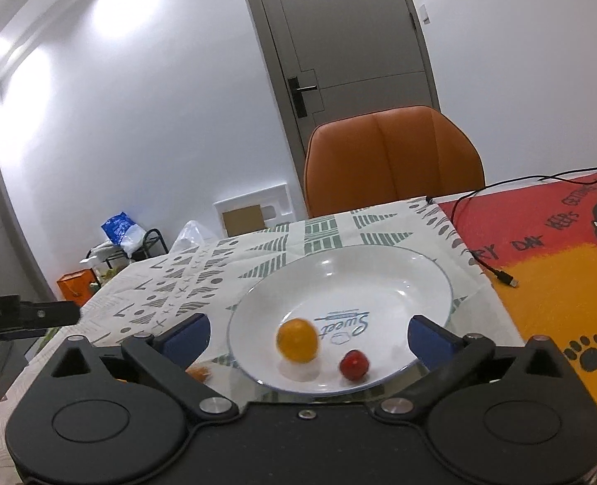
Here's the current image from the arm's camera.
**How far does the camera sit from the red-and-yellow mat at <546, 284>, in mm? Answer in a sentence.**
The distance between the lens and the red-and-yellow mat at <546, 284> is 245 millimeters.

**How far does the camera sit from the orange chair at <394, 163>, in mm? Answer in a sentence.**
The distance between the lens and the orange chair at <394, 163> is 772 millimeters.

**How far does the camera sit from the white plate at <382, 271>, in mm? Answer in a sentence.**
The distance between the lens and the white plate at <382, 271> is 319 millimeters.

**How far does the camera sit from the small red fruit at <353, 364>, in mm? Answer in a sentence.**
The distance between the lens and the small red fruit at <353, 364> is 214 millimeters.

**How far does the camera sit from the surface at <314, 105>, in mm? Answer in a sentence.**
The distance between the lens and the surface at <314, 105> is 1559 millimeters.

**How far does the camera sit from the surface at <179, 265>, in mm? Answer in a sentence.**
The distance between the lens and the surface at <179, 265> is 552 millimeters.

